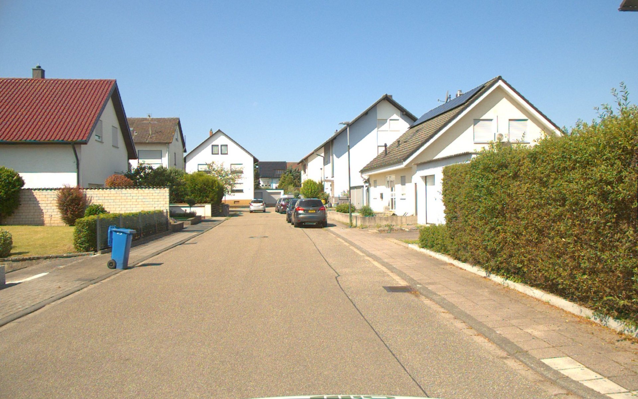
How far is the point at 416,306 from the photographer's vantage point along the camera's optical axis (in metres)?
7.83

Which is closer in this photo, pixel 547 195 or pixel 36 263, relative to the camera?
pixel 547 195

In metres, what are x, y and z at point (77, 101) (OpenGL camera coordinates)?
(-13.88, 5.07, -30.24)

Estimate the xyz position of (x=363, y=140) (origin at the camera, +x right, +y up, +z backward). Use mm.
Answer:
(4142, 5552, -56454)

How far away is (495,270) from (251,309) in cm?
466

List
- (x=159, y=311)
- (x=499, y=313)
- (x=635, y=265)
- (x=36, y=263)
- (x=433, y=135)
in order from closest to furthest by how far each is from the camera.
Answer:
(x=635, y=265) → (x=499, y=313) → (x=159, y=311) → (x=36, y=263) → (x=433, y=135)

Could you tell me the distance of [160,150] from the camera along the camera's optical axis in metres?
57.4

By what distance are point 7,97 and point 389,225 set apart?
22.6 meters

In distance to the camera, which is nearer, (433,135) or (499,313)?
(499,313)

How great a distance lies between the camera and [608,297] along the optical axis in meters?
6.30

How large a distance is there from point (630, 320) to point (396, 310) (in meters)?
2.87

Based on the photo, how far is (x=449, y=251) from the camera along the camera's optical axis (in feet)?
41.0

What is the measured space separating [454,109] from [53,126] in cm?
2205

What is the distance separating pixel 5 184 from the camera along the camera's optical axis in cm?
2367

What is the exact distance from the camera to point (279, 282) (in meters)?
9.83

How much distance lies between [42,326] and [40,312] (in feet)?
3.79

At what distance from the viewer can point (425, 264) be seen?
39.3 ft

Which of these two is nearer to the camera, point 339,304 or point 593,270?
point 593,270

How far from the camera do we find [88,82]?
3251cm

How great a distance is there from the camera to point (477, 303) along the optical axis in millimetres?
7622

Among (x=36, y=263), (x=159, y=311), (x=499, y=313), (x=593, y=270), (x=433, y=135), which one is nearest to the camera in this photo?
(x=593, y=270)

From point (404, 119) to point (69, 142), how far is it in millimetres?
37088

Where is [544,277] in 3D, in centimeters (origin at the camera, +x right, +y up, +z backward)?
(319, -112, -776)
